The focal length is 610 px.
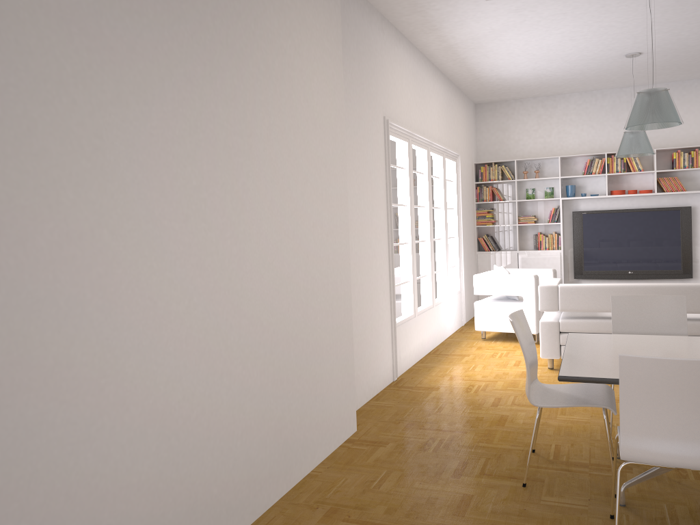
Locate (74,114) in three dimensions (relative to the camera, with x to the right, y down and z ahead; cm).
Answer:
(-95, -46, 208)

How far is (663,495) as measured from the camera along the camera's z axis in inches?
126

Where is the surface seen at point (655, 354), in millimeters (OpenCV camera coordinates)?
(1682, 575, 3332)

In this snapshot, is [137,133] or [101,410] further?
[137,133]

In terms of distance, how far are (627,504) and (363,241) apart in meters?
2.79

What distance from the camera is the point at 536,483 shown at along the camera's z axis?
342cm

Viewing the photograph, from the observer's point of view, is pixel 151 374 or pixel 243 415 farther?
pixel 243 415

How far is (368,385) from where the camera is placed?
5181 millimetres

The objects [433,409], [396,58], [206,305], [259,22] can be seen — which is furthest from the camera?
[396,58]

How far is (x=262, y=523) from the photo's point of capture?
3.08 m

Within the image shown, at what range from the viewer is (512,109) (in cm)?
1003

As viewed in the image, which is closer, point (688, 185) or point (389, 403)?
point (389, 403)

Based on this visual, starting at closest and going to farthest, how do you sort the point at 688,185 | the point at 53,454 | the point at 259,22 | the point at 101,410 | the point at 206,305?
the point at 53,454 → the point at 101,410 → the point at 206,305 → the point at 259,22 → the point at 688,185

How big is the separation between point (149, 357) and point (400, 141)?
4.44 m

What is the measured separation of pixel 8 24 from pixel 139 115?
1.94 ft

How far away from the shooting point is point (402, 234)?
6.38m

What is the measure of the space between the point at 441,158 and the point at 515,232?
2.73 m

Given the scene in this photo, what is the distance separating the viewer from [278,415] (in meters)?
3.36

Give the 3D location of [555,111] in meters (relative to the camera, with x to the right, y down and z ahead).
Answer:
(3.31, -2.23, 9.78)

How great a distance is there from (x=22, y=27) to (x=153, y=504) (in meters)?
1.80

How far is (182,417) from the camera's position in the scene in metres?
2.58

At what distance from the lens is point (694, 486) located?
3.31 meters

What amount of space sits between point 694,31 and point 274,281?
5934mm
